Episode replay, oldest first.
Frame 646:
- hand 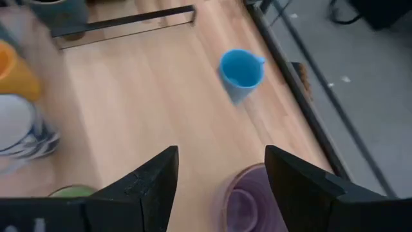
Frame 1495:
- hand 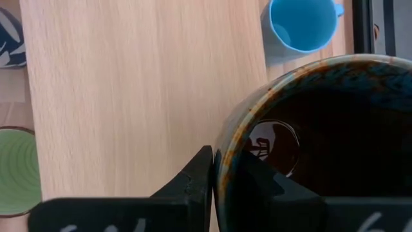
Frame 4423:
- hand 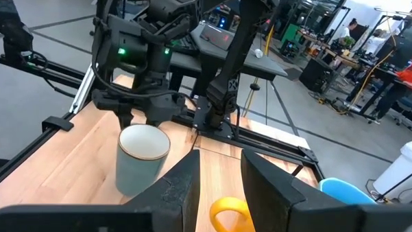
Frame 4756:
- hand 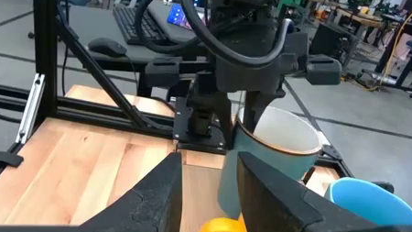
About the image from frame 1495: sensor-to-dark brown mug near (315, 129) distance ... 15.5cm
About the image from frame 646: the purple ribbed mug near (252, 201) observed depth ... 25.6cm
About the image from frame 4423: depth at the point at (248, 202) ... 9.3cm
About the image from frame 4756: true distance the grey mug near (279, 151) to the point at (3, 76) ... 282.4cm
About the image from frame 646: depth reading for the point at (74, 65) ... 28.5cm
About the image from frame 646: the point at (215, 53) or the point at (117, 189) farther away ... the point at (215, 53)
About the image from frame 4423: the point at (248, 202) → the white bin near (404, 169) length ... 286.0cm
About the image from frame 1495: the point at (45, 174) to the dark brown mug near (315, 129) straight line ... 21.2cm
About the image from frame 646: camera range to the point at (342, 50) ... 185.2cm
